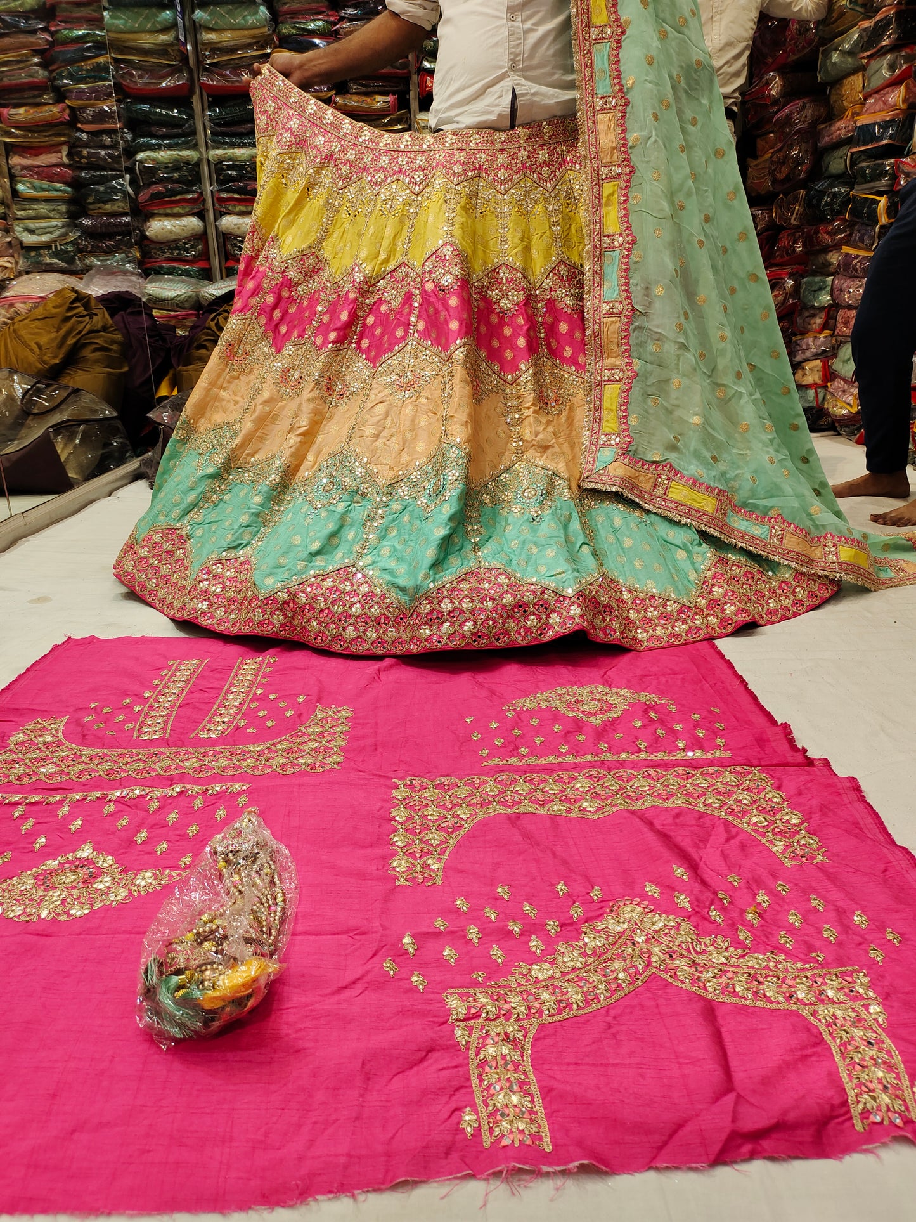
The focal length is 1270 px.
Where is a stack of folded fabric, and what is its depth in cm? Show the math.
Position in the image: (168, 188)
Edges: (158, 101), (180, 274)
Apparent span = √((180 − 158)² + (274 − 101)²) = 174 px
True span ≈ 54.3 cm
Distance from the camera = focal length × true span ÷ apparent span = 1270 × 54.3 ÷ 174 = 396.3 cm
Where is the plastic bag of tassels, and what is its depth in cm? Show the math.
Position in the image: (217, 935)
Edges: (164, 1045), (269, 832)
Apparent span = √((269 − 164)² + (1045 − 832)²) = 237 px
True span ≈ 22.0 cm
Distance from the camera = focal length × true span ÷ apparent span = 1270 × 22.0 ÷ 237 = 117.9 cm
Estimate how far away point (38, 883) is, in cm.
129.7
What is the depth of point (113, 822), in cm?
138.8
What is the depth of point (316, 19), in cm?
381.8
